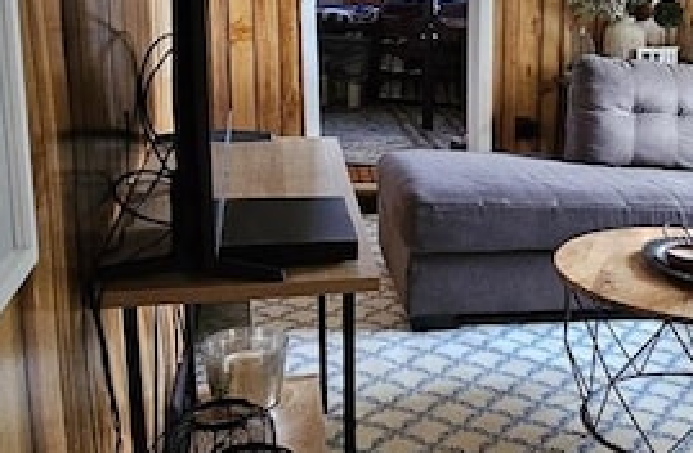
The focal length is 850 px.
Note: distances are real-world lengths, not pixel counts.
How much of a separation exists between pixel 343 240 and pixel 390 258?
217 cm

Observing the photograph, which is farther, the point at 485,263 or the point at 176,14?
the point at 485,263

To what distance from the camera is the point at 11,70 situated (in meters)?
0.94

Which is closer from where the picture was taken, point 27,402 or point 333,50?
point 27,402

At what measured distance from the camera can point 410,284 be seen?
320cm

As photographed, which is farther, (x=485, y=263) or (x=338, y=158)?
(x=485, y=263)

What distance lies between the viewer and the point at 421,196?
3.10m

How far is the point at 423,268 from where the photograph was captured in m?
3.17

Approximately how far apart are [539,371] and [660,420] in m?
0.48

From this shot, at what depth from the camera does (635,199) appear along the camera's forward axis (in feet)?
10.5

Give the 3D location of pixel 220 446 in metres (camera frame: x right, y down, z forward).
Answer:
(-0.24, 0.45, 1.86)

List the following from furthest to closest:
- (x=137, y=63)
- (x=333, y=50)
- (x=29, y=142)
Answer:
1. (x=333, y=50)
2. (x=137, y=63)
3. (x=29, y=142)

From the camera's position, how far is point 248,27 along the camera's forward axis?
163 inches

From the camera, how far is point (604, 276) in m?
2.30

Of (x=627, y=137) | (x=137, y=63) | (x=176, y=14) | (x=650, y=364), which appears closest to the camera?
(x=176, y=14)

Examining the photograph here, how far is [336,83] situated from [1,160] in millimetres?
6152

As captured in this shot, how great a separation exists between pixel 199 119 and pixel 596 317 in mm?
2324

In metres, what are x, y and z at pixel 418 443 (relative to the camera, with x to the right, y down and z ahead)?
(0.22, 0.63, 2.50)

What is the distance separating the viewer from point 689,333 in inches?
124

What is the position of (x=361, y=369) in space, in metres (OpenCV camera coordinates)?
(0.07, 0.48, 2.96)

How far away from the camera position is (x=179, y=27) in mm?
1267

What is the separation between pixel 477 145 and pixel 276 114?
107 cm

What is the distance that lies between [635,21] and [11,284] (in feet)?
13.6
